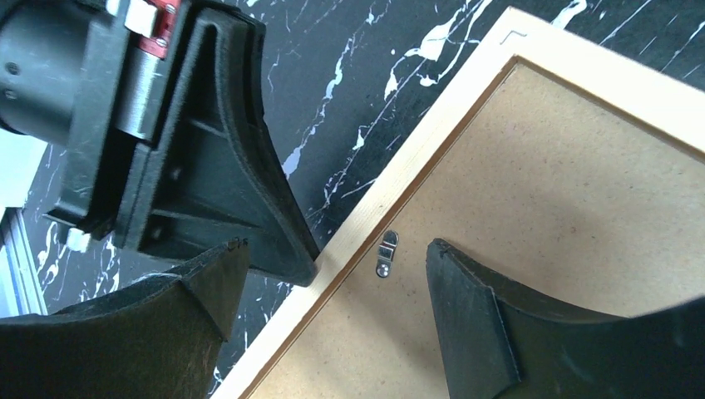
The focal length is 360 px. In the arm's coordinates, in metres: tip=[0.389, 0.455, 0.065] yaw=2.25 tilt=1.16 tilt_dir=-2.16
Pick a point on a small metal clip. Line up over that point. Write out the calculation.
Small metal clip: pixel (390, 240)
Where the gripper would land: (369, 249)
Offset right in the picture ≈ 0.010 m
Offset up in the picture ≈ 0.004 m
Picture right, in the arm's axes = (cos(yaw), sin(yaw)) = (cos(2.25), sin(2.25)) = (-0.628, 0.778)
Picture up, in the arm's axes = (-sin(yaw), cos(yaw)) = (-0.778, -0.628)
Move = offset right × picture right + offset up × picture up = 0.010 × (-0.628, 0.778) + 0.004 × (-0.778, -0.628) = (-0.009, 0.005) m
Goal = tip + move = (0.389, 0.455) + (-0.009, 0.005) = (0.380, 0.460) m
Length of the move = √((-0.009)² + 0.005²) = 0.010 m
Already lined up (within 0.02 m)? 0.010 < 0.02, so yes
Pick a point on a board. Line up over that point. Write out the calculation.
Board: pixel (544, 170)
Where the gripper would land: (369, 249)
Offset right in the picture ≈ 0.078 m
Offset up in the picture ≈ 0.026 m
Picture right, in the arm's axes = (cos(yaw), sin(yaw)) = (cos(2.25), sin(2.25)) = (-0.628, 0.778)
Picture up, in the arm's axes = (-sin(yaw), cos(yaw)) = (-0.778, -0.628)
Move = offset right × picture right + offset up × picture up = 0.078 × (-0.628, 0.778) + 0.026 × (-0.778, -0.628) = (-0.069, 0.044) m
Goal = tip + move = (0.389, 0.455) + (-0.069, 0.044) = (0.320, 0.499) m
Length of the move = √((-0.069)² + 0.044²) = 0.082 m
Already lined up (within 0.02 m)? 0.082 ≥ 0.02, so no
